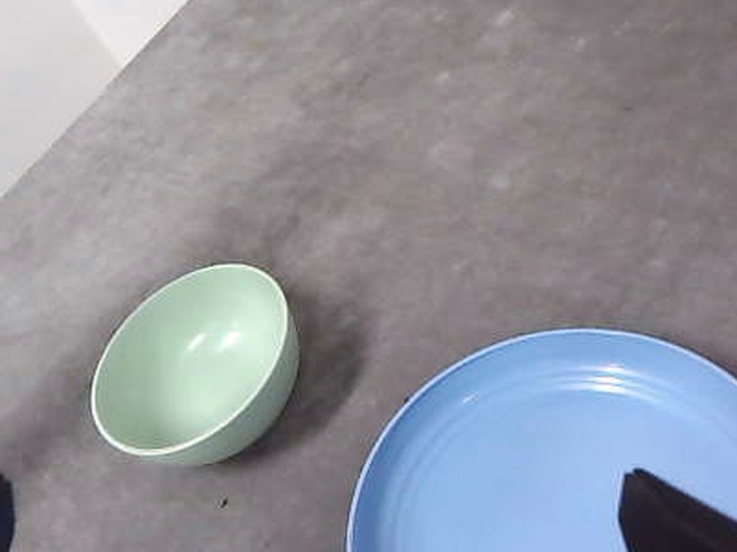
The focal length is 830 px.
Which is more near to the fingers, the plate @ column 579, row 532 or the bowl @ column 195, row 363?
Nearer: the plate
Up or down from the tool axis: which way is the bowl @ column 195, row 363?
Down
